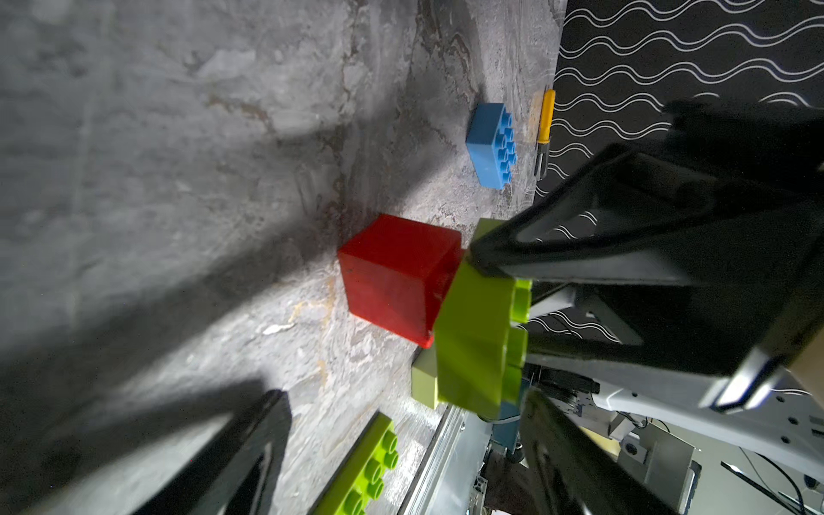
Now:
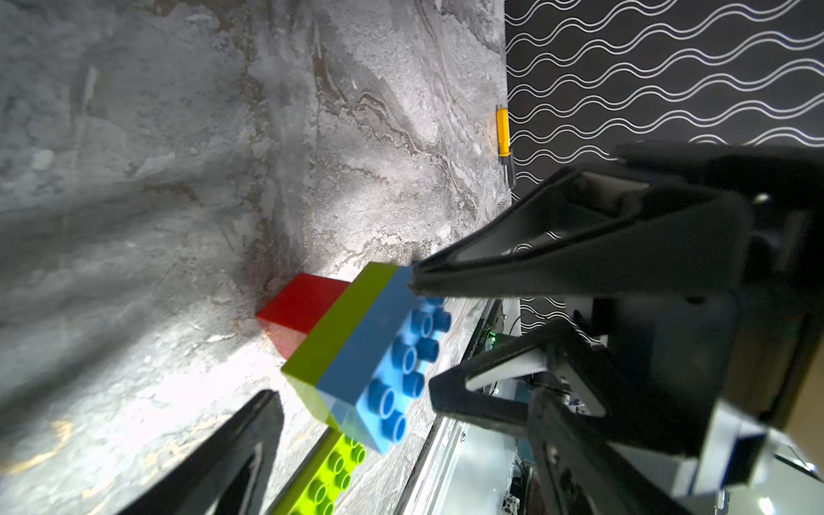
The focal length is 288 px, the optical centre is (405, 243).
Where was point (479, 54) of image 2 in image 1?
[546, 21]
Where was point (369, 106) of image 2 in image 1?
[458, 51]
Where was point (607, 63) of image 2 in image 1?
[669, 60]
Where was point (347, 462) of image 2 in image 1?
[383, 469]
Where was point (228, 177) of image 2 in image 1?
[313, 108]
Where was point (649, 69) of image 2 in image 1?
[713, 74]
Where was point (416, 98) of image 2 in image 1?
[494, 55]
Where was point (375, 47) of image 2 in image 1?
out of view
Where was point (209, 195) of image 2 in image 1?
[289, 130]
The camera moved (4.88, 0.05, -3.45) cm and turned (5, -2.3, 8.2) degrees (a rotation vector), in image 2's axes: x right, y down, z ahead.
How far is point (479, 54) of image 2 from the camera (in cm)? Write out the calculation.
In image 1: (546, 21)
Lens distortion: small, but non-square pixels can throw off triangulation
Depth by eye: about 40.4 cm
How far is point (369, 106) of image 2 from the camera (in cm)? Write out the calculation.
In image 1: (458, 51)
Lens distortion: small, but non-square pixels can throw off triangulation
Depth by eye: about 20.7 cm
